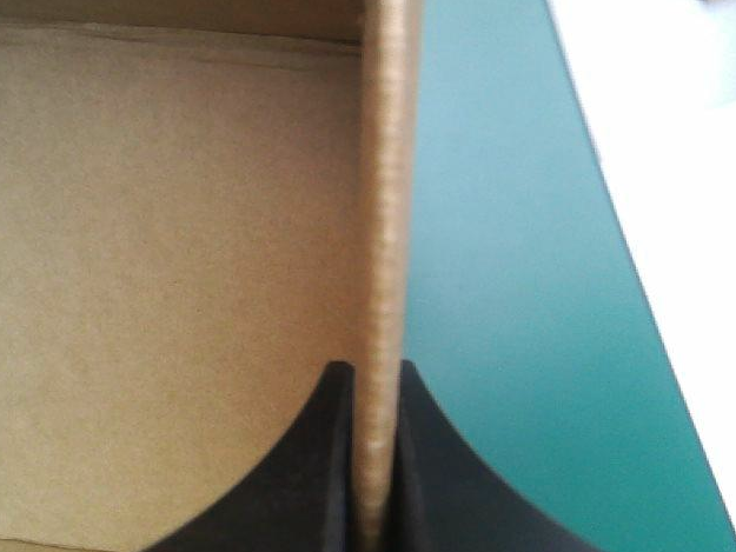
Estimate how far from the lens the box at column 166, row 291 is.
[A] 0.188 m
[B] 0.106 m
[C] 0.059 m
A
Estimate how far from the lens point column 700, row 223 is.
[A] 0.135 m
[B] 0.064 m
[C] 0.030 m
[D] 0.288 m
D
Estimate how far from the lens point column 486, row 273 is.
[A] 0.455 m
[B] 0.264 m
B
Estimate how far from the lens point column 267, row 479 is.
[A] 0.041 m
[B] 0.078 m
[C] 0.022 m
B
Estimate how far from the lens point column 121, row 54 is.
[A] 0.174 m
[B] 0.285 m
A
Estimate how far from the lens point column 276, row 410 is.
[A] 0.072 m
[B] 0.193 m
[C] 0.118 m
B
